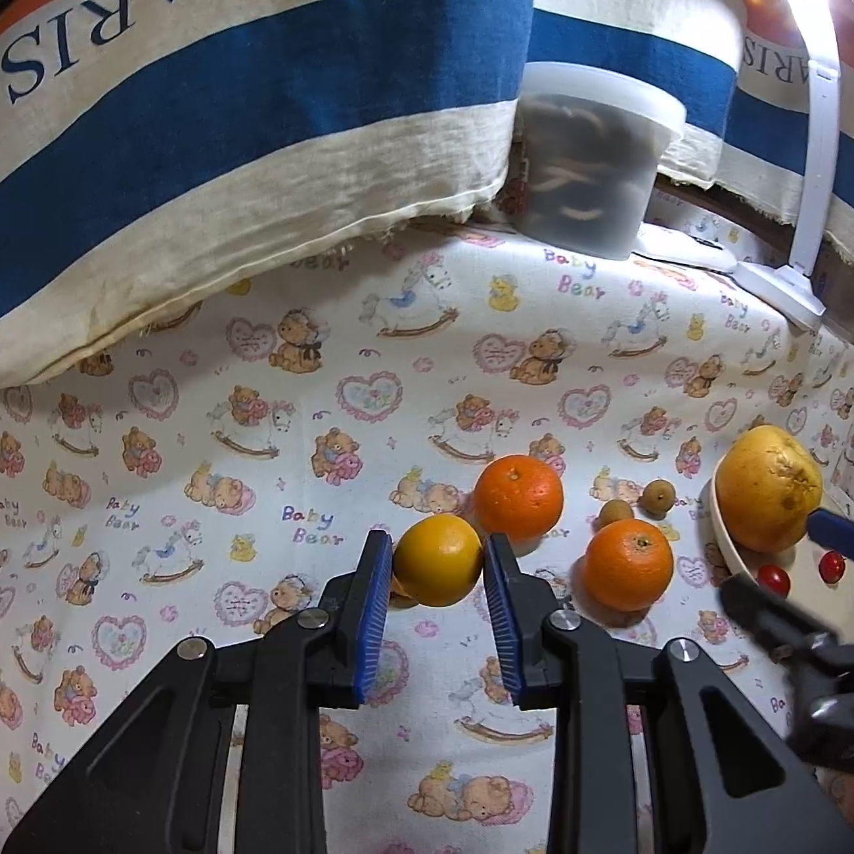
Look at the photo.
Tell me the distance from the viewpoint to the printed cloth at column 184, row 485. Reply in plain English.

The printed cloth at column 184, row 485 sits 8.6 in from the camera.

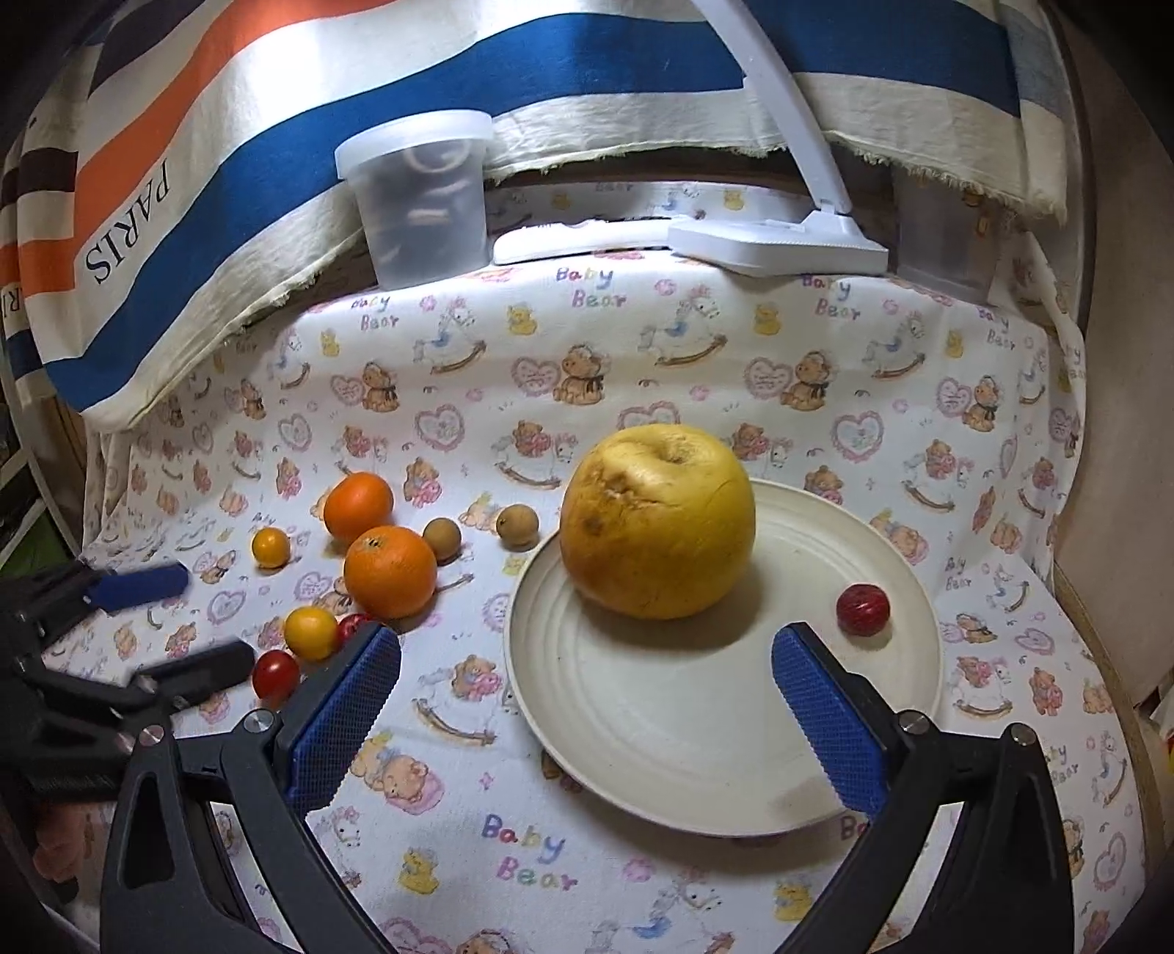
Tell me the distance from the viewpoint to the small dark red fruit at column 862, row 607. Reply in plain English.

The small dark red fruit at column 862, row 607 sits 6.7 in from the camera.

